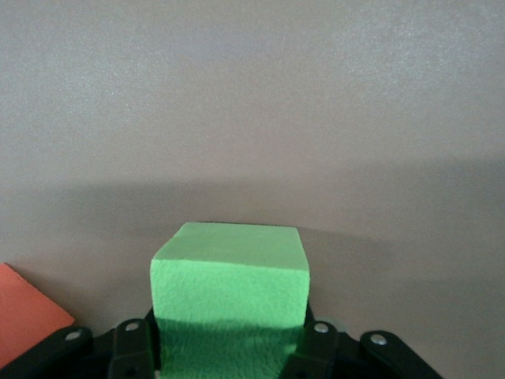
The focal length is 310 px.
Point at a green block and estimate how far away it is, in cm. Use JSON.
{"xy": [230, 282], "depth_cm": 11.4}
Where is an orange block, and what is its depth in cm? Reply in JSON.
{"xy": [30, 317], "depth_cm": 17.6}
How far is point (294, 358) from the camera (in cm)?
9.0
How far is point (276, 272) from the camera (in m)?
0.112
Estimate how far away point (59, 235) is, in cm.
18.3
